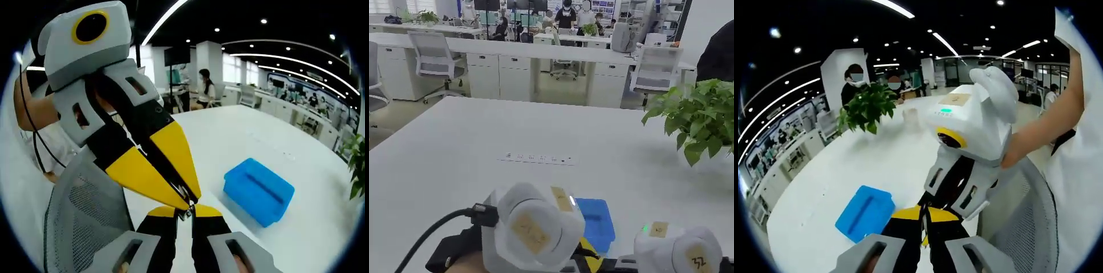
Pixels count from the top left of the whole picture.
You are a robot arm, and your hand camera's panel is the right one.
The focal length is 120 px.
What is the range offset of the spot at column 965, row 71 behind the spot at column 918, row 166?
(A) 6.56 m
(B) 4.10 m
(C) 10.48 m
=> B
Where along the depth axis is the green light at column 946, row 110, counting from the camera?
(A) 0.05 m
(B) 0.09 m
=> B
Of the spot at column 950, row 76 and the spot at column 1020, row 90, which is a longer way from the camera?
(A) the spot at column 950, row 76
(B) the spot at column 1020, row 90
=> A
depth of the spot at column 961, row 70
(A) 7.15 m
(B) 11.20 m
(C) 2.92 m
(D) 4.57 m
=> D
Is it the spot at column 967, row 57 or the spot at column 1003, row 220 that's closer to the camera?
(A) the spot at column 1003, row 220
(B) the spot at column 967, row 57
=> A
